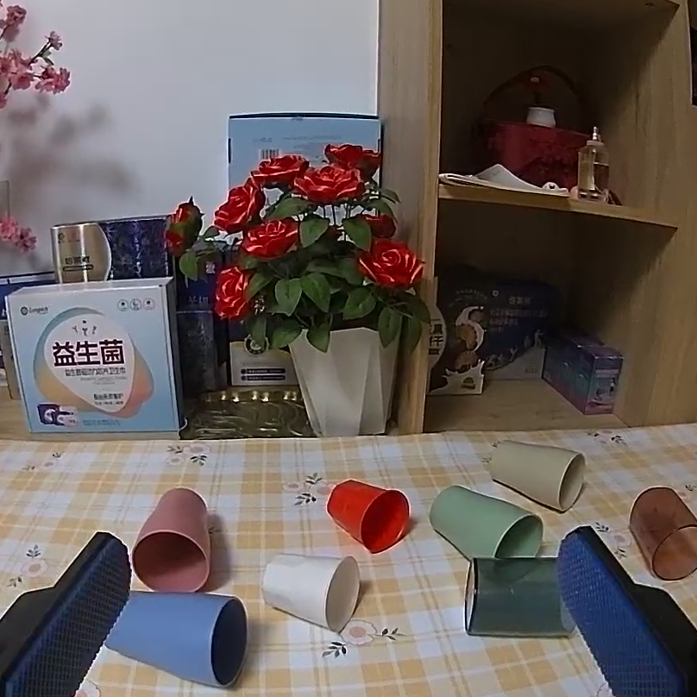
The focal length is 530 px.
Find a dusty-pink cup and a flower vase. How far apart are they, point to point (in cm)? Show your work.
Dusty-pink cup: pixel (173, 541), depth ≈ 46.1 cm
Flower vase: pixel (346, 386), depth ≈ 72.4 cm
Difference in the image plane ≈ 21.6 cm
Depth difference = 72.4 - 46.1 = 26.3 cm
Total distance = √(difference in the image plane² + depth difference²) = √(21.6² + 26.3²) = 34.0 cm
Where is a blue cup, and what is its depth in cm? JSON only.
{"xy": [193, 638], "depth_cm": 31.9}
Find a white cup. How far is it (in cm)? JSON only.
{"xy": [317, 588], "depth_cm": 38.5}
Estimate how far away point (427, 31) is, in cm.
55.5
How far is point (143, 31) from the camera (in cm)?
80.3
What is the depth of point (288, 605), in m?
0.402
